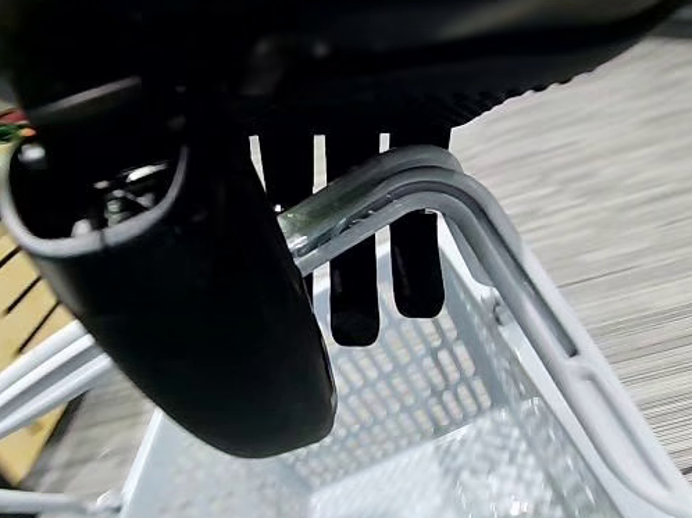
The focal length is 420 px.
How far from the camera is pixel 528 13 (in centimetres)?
5.3

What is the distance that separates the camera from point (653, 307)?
96.6cm

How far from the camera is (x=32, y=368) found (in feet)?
0.47

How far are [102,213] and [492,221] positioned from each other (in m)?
0.10

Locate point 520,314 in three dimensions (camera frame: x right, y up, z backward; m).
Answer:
(0.051, -0.016, -0.128)

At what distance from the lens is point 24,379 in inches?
5.67

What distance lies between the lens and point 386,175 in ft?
0.35

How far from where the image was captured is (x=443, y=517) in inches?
15.52

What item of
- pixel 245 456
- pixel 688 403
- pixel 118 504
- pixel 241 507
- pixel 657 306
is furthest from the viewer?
pixel 657 306

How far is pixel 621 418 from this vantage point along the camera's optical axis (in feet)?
0.41

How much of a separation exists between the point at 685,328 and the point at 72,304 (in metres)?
1.12

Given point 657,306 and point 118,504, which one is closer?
point 118,504

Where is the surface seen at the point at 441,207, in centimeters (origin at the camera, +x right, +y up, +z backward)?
(2.5, 1.4, -11.5)

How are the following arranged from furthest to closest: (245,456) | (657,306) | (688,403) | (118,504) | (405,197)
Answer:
(657,306), (688,403), (118,504), (405,197), (245,456)

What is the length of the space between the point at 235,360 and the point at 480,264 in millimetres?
87

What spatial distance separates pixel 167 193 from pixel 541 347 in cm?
11.7

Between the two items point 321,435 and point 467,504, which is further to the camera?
point 467,504

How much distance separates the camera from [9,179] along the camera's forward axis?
0.164 ft

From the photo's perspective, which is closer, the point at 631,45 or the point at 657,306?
the point at 631,45

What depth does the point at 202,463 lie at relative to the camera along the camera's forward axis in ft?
1.07

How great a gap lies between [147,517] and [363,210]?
292mm

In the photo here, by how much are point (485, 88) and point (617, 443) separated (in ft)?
0.36

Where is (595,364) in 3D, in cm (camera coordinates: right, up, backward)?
(7.3, -3.1, -12.8)
